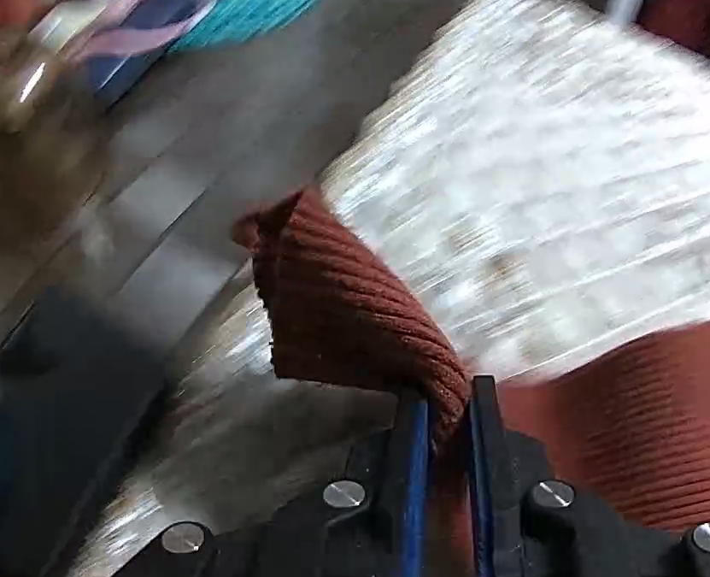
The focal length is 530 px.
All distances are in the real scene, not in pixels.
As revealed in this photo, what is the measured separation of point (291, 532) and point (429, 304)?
14.2cm

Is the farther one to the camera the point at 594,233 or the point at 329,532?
the point at 594,233

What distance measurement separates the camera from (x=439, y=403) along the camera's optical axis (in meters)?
0.11

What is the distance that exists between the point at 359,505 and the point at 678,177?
30.0 cm

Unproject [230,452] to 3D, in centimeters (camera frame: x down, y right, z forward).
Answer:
(5.3, -4.2, 16.2)

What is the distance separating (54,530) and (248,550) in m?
0.11

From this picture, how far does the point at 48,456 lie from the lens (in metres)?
0.15

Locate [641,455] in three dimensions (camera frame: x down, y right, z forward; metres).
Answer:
(0.054, 0.087, 0.141)

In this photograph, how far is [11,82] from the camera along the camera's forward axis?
0.20 meters

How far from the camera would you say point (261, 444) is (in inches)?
6.49

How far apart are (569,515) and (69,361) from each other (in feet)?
0.57

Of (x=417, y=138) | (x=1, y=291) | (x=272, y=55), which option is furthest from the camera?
(x=272, y=55)

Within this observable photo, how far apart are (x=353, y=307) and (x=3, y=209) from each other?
21.0 cm

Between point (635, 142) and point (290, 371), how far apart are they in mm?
279

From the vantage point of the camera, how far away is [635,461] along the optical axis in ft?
0.46

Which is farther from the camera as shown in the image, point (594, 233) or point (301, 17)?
point (301, 17)

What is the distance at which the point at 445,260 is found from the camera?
0.22m

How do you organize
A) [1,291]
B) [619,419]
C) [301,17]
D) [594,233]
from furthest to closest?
1. [301,17]
2. [594,233]
3. [1,291]
4. [619,419]

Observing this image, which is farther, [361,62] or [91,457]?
[361,62]

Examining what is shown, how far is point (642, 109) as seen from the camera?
32.7 cm

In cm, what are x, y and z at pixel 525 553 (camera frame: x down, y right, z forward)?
(4.0, 2.4, 6.8)

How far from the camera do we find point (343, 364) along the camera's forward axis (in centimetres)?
12.8

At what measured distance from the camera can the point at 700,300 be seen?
21.5cm
